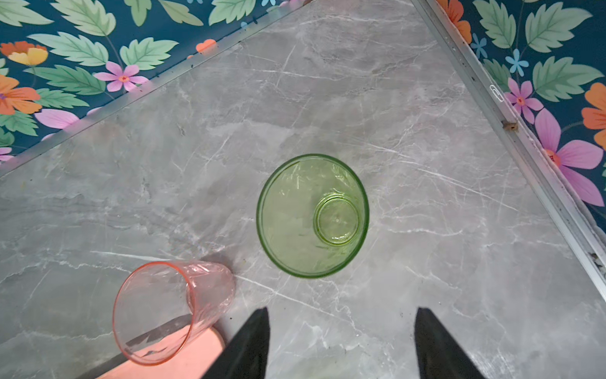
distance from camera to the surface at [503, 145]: 283 mm
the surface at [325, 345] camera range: 306 mm
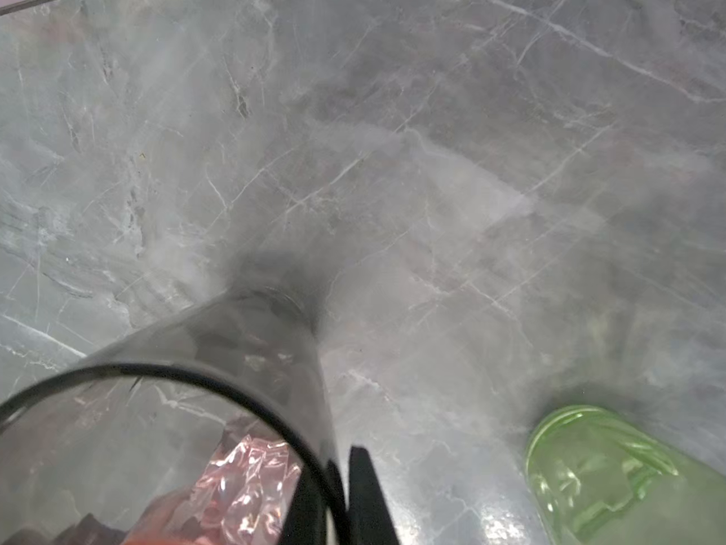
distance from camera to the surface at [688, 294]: 207 mm
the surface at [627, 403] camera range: 211 mm
